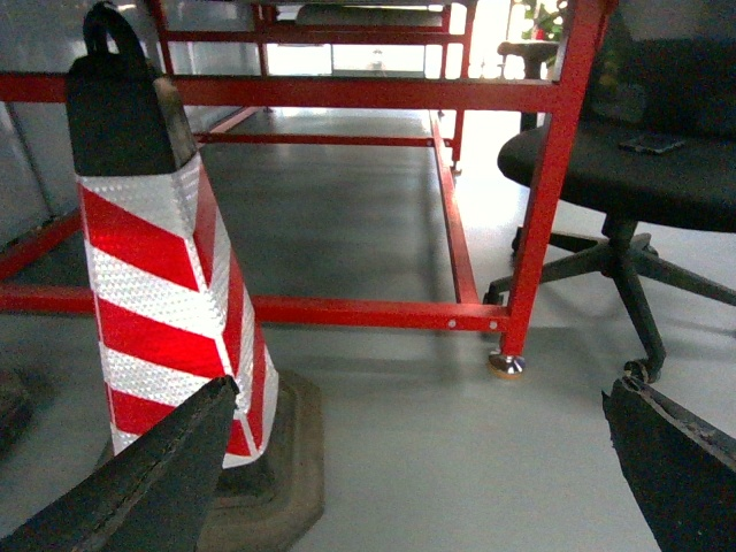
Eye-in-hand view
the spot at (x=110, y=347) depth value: 56 cm
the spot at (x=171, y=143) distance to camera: 49 cm
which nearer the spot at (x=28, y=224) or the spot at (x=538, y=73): the spot at (x=538, y=73)
